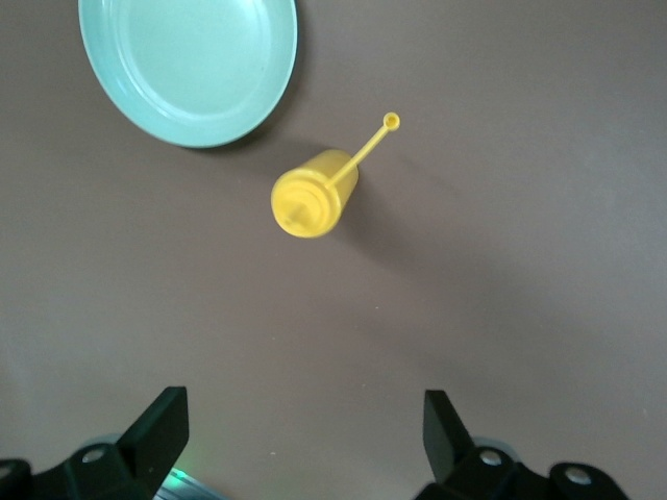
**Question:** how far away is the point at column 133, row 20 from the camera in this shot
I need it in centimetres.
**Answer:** 37.0 centimetres

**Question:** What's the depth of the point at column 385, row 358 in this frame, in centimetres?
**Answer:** 46.4 centimetres

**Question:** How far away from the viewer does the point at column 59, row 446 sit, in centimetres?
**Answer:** 58.5 centimetres

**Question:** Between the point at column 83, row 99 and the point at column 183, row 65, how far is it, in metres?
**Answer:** 0.120 metres

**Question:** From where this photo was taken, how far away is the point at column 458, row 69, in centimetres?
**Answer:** 35.7 centimetres

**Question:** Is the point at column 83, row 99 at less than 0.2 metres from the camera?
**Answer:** no

